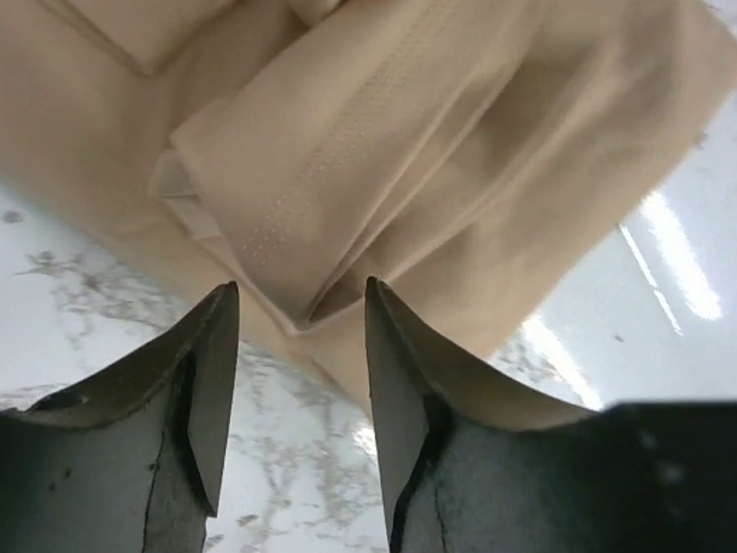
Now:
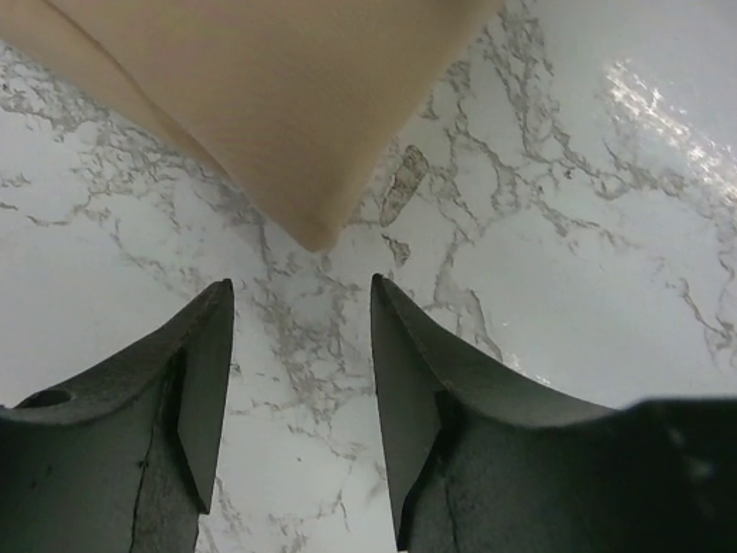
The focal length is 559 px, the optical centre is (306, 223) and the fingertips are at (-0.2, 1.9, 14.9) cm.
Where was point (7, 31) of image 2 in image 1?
[124, 249]
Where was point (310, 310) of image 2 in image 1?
[352, 457]
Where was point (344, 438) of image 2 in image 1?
[355, 535]
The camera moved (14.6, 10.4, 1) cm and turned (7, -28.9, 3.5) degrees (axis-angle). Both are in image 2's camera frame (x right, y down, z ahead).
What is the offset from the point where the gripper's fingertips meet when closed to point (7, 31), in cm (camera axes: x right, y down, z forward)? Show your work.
Same point in image 1: (124, 249)
Lens distortion: small
Corrected for the turn = (124, 249) rotated by (-7, 28.9, -3.5) degrees = (417, 320)
Disparity in x = 417 - 7 = 410 px
Pixels from centre = 417 - 306 = 111 px
Depth = (focal length × move right - pixels from centre × move ahead) / disparity = (559 × 14.6 - 111 × 1) / 410 = (8161.4 - 111) / 410 = 8050.4 / 410 = 19.6 cm
Right of the camera = (x - centre x) × depth / focal length = (7 - 306) × 19.6 / 559 = -10.5 cm
Down from the camera = (y - centre y) × depth / focal length = (31 - 223) × 19.6 / 559 = -6.7 cm
Offset = (right, down, depth) - fingertips = (-10.5, -6.7, 19.6) - (-0.2, 1.9, 14.9) = (-10.3, -8.6, 4.7) cm
Between the fingers? no
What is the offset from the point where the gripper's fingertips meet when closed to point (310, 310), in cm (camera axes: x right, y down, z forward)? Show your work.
Same point in image 1: (352, 457)
Lens distortion: small
Corrected for the turn = (352, 457) rotated by (-7, 28.9, -3.5) degrees = (717, 591)
Disparity in x = 717 - 310 = 407 px
Pixels from centre = 717 - 306 = 411 px
Depth = (focal length × move right - pixels from centre × move ahead) / disparity = (559 × 14.6 - 411 × 1) / 407 = (8161.4 - 411) / 407 = 7750.4 / 407 = 19.0 cm
Right of the camera = (x - centre x) × depth / focal length = (310 - 306) × 19.0 / 559 = 0.1 cm
Down from the camera = (y - centre y) × depth / focal length = (310 - 223) × 19.0 / 559 = 3.0 cm
Offset = (right, down, depth) - fingertips = (0.1, 3.0, 19.0) - (-0.2, 1.9, 14.9) = (0.3, 1.1, 4.1) cm
Between the fingers? no
